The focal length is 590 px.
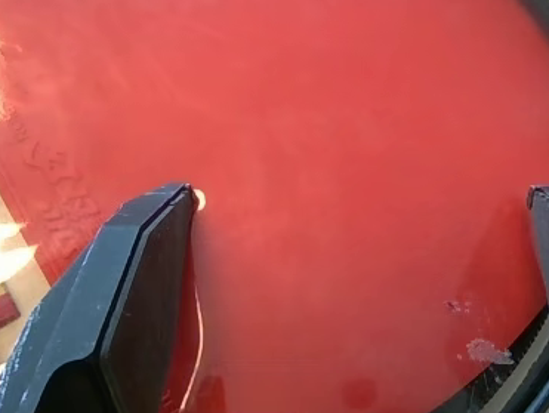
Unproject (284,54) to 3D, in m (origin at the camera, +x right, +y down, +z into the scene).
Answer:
(0.003, -0.036, 0.135)

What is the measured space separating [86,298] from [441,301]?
0.073m

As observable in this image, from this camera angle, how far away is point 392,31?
0.139 meters

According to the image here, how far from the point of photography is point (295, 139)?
0.428 ft

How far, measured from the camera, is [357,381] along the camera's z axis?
11.9 centimetres

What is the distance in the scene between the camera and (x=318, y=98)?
0.437 feet

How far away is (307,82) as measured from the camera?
134 millimetres

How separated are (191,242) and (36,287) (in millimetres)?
31

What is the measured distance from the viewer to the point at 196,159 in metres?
0.128

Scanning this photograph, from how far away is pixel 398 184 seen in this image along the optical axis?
0.129 metres

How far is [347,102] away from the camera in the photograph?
0.437 ft

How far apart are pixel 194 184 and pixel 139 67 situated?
0.098ft

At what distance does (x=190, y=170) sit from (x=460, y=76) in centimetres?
6.8

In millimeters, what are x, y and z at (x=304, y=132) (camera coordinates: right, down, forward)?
(7, -17, 131)

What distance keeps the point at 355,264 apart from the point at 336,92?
0.040m

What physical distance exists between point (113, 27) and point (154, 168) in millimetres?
35

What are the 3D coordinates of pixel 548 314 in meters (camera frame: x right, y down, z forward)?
(0.060, 0.024, 0.124)

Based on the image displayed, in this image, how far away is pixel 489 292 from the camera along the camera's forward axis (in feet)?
0.410
